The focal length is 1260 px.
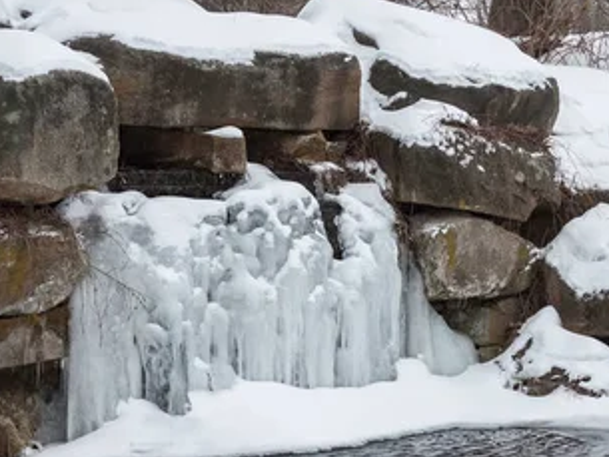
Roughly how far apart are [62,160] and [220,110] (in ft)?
4.04

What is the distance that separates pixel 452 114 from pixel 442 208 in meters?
0.55

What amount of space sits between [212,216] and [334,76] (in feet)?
3.87

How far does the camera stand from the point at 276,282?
21.6 feet

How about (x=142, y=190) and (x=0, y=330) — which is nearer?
(x=0, y=330)

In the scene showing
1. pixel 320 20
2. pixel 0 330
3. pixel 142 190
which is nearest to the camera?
pixel 0 330

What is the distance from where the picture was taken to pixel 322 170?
7133 mm

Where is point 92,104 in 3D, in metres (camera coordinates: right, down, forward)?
(-0.97, -0.57, 5.78)

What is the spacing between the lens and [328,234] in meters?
7.04

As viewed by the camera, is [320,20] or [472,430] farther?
[320,20]

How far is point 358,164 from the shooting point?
7.35m

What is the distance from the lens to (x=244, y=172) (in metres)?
6.82

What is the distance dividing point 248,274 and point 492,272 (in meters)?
1.58

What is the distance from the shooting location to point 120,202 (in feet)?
20.6

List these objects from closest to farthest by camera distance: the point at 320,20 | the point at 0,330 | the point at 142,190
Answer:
the point at 0,330
the point at 142,190
the point at 320,20

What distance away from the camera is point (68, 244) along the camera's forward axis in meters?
5.87

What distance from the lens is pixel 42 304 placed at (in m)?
5.76

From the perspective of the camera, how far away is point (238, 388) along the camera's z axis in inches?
249

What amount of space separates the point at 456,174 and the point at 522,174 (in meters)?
0.47

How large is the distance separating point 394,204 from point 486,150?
24.0 inches

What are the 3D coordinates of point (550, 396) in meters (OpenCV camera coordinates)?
(1.36, 0.93, 6.99)

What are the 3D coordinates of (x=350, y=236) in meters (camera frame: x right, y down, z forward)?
(0.25, 0.04, 6.98)

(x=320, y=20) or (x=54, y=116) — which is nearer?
(x=54, y=116)
